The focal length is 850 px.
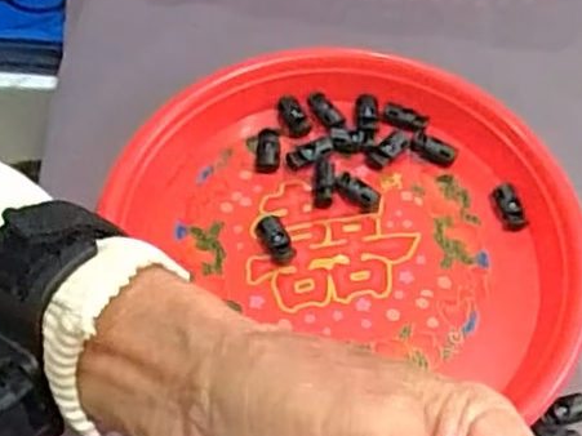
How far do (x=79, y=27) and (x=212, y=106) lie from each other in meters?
0.15

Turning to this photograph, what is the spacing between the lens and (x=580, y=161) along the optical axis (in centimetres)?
52.2

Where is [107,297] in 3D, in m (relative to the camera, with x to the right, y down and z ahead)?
(-0.055, 0.024, 0.253)

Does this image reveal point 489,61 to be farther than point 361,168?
Yes

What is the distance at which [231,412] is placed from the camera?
0.695ft

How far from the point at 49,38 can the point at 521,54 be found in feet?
1.77

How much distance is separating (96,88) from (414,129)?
0.740ft

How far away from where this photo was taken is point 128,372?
0.25 m

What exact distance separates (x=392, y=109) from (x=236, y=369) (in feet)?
1.09

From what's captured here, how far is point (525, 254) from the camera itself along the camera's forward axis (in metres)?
0.48

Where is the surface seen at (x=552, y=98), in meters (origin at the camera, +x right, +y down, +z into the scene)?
(0.164, -0.075, 0.540)

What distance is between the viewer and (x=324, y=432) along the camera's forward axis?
19.3cm

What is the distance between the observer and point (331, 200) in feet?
1.60

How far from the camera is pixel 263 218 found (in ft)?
1.58

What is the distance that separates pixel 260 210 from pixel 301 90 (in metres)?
0.09

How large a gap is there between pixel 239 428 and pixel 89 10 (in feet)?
1.47

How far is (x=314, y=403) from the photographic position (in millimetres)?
198

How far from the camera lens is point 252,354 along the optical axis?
0.716ft

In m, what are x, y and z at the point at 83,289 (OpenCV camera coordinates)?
(-0.063, 0.022, 0.254)
